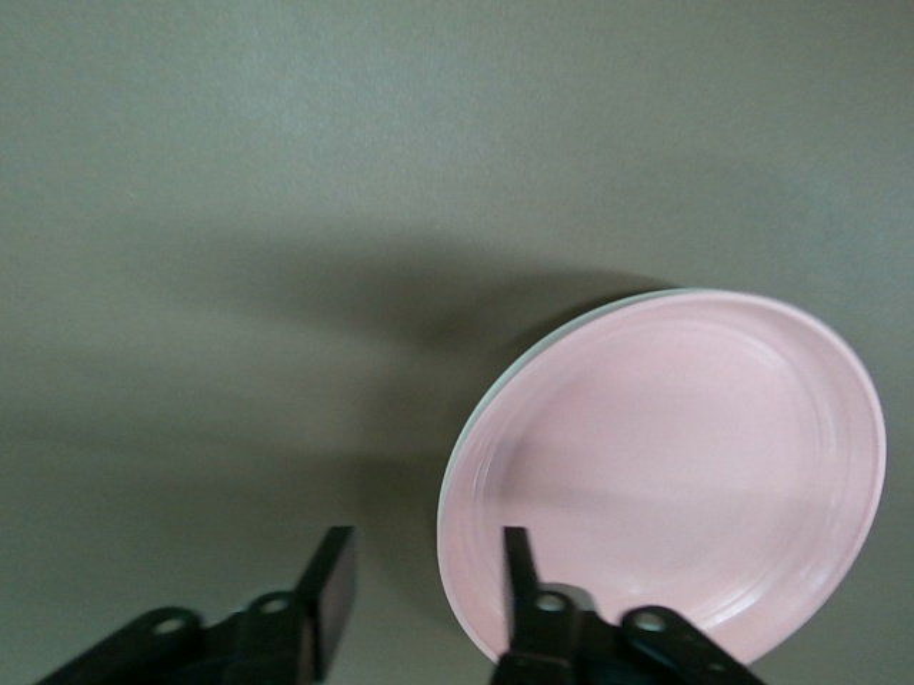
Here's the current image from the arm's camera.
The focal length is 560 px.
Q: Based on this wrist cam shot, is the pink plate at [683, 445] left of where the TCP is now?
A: No.
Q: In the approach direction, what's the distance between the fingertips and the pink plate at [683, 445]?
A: Around 8.8 cm.
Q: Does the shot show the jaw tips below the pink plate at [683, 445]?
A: Yes.
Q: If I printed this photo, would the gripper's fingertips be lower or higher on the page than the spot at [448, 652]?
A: Higher.
